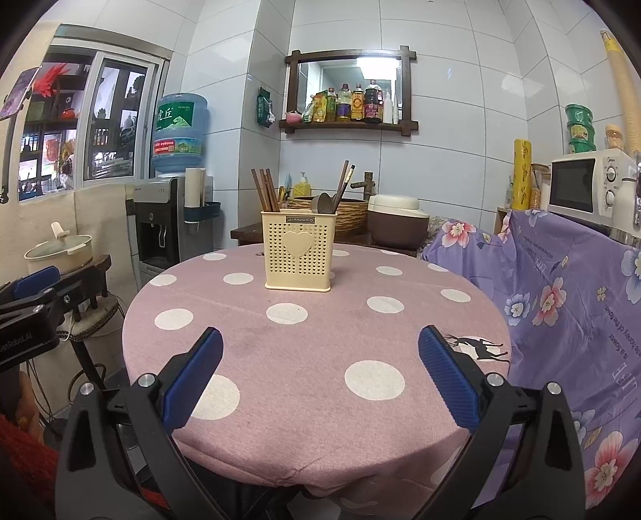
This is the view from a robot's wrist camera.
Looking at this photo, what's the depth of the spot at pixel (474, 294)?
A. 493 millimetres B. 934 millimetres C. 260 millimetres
A. 493 millimetres
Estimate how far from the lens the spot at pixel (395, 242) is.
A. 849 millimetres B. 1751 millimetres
A. 849 millimetres
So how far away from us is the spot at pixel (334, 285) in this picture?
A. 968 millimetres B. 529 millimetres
B. 529 millimetres
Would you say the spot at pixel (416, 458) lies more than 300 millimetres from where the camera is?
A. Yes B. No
B. No
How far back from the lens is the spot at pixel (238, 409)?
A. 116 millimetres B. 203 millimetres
B. 203 millimetres
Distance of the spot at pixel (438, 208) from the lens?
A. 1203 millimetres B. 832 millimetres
A. 1203 millimetres
